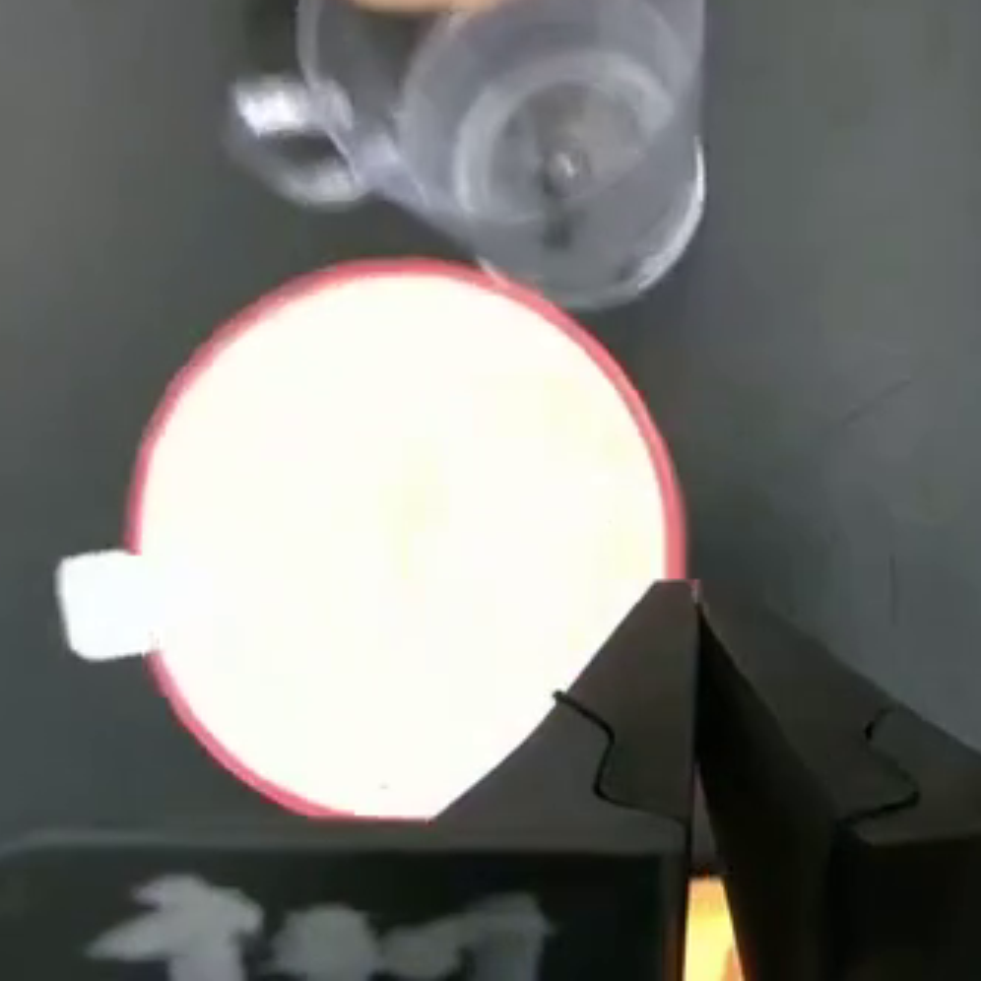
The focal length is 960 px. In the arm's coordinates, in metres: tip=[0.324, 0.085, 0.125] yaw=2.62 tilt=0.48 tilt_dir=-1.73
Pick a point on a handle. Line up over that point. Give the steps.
Handle: pixel (291, 113)
Spot straight below the gripper: (736, 573)
Gap right in the image ≈ -0.079 m
Gap up in the image ≈ 0.088 m
Image right, in the arm's axes = (cos(yaw), sin(yaw)) = (cos(2.62), sin(2.62)) = (-0.867, 0.498)
Image up, in the arm's axes = (-sin(yaw), cos(yaw)) = (-0.498, -0.867)
Move = gap right · image right + gap up · image up = -0.079 · (-0.867, 0.498) + 0.088 · (-0.498, -0.867) = (0.025, -0.116) m
Target = tip + move = (0.324, 0.085) + (0.025, -0.116) = (0.349, -0.031) m
Length of the move = √(0.025² + (-0.116)²) = 0.119 m
Lined up to begin with (within 0.02 m)? 0.119 ≥ 0.02, so no
